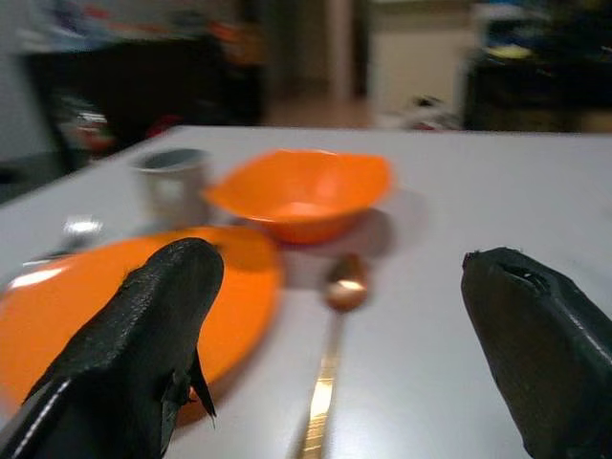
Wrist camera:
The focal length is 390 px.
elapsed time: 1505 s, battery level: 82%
Q: Say the depth of the gold spoon seen at (331,368). Measure in centimeters.
A: 27.5
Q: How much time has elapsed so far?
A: The elapsed time is 1505 s.
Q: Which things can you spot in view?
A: I can see an orange plate, an orange bowl, a grey cup, a gold spoon, a pale table and two dark gripper fingers.
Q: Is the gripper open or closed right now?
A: The gripper is open.
Q: How much distance separates the camera from pixel (280,404) (centimeters)?
A: 25.4
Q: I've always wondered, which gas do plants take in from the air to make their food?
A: Carbon dioxide
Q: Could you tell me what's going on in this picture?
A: A gripper with two dark fingers is reaching over a pale table set with orange dishes, a metallic cup and some cutlery, with a blurry room behind.
Q: Could you tell me how far apart the gold spoon seen at (331,368) and pixel (227,365) really are (centimeters)?
A: 7.2
